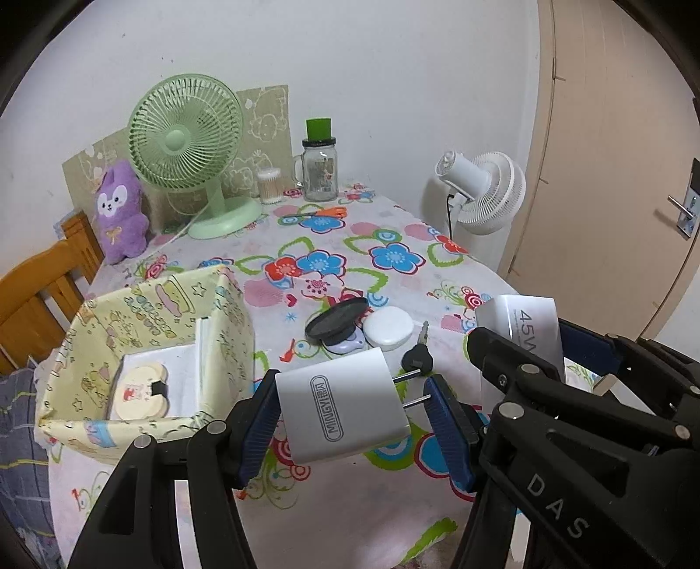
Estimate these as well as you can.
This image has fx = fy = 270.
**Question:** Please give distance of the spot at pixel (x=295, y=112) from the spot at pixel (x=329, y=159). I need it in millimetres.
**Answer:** roughly 186 mm

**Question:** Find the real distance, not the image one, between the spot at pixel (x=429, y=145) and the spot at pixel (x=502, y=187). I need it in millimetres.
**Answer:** Around 271 mm.

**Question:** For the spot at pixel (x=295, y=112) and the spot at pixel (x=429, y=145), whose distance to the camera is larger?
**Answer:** The farther one is the spot at pixel (x=429, y=145).

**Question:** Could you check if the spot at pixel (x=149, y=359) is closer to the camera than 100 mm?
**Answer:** no

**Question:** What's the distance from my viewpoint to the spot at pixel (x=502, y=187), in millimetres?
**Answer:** The camera is 626 mm from the spot at pixel (x=502, y=187).

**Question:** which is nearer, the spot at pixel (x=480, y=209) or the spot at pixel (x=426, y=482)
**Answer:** The spot at pixel (x=426, y=482) is the nearer one.

